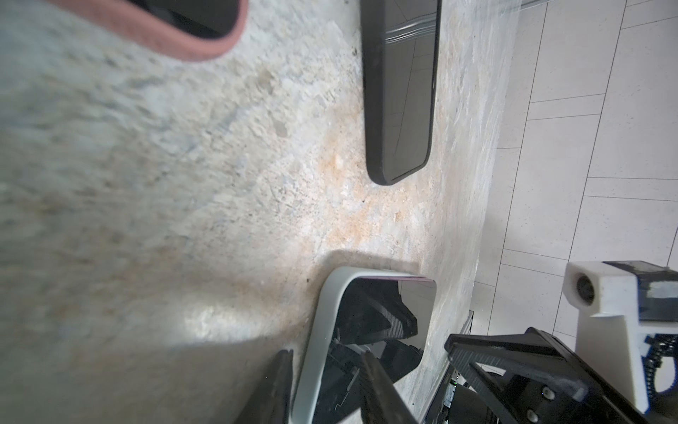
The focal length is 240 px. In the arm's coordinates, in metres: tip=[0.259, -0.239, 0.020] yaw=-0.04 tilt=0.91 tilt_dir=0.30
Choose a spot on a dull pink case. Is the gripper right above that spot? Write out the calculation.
Dull pink case: at (123, 18)
Where the gripper would land: (315, 357)
Error right in the picture ≈ -0.049 m
Error up in the picture ≈ 0.093 m
Picture right, in the arm's axes = (cos(yaw), sin(yaw)) = (cos(-0.04), sin(-0.04)) = (0.999, -0.040)
Picture up, in the arm's axes = (-sin(yaw), cos(yaw)) = (0.040, 0.999)
Move = error right * picture right + error up * picture up = -0.049 * (0.999, -0.040) + 0.093 * (0.040, 0.999) = (-0.045, 0.095) m
Goal = tip + move = (0.259, -0.239) + (-0.045, 0.095) = (0.214, -0.144) m
Distance to move = sqrt((-0.045)^2 + 0.095^2) = 0.105 m
Lined up (within 0.02 m)? 0.105 >= 0.02, so no
